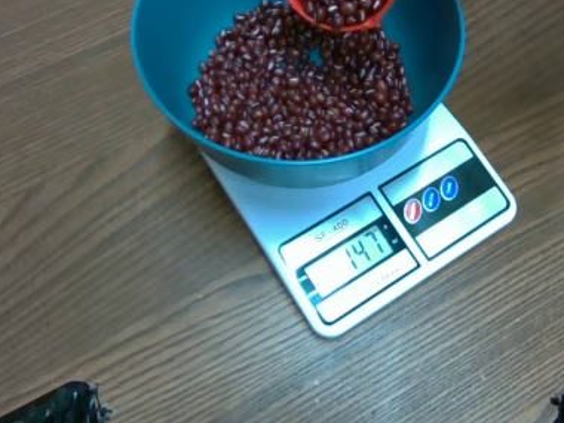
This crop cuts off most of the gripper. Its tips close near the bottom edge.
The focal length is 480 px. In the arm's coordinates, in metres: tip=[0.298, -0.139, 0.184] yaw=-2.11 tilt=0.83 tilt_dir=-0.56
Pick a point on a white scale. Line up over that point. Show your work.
White scale: at (358, 236)
Where the gripper would land: (324, 422)
Error right in the image ≈ 0.018 m
Error up in the image ≈ 0.105 m
Image right, in the arm's axes = (cos(yaw), sin(yaw)) = (cos(-2.11), sin(-2.11)) = (-0.513, -0.858)
Image up, in the arm's axes = (-sin(yaw), cos(yaw)) = (0.858, -0.513)
Move = error right · image right + error up · image up = 0.018 · (-0.513, -0.858) + 0.105 · (0.858, -0.513) = (0.081, -0.069) m
Target = tip + move = (0.298, -0.139) + (0.081, -0.069) = (0.379, -0.208) m
Length of the move = √(0.081² + (-0.069)²) = 0.106 m
Lined up before the move (within 0.02 m)? 0.106 ≥ 0.02, so no
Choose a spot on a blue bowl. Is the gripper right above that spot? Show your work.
Blue bowl: at (187, 2)
Where the gripper would land: (324, 422)
Error right in the image ≈ -0.083 m
Error up in the image ≈ 0.220 m
Image right, in the arm's axes = (cos(yaw), sin(yaw)) = (cos(-2.11), sin(-2.11)) = (-0.513, -0.858)
Image up, in the arm's axes = (-sin(yaw), cos(yaw)) = (0.858, -0.513)
Move = error right · image right + error up · image up = -0.083 · (-0.513, -0.858) + 0.220 · (0.858, -0.513) = (0.231, -0.042) m
Target = tip + move = (0.298, -0.139) + (0.231, -0.042) = (0.529, -0.181) m
Length of the move = √(0.231² + (-0.042)²) = 0.235 m
Lined up (within 0.02 m)? 0.235 ≥ 0.02, so no
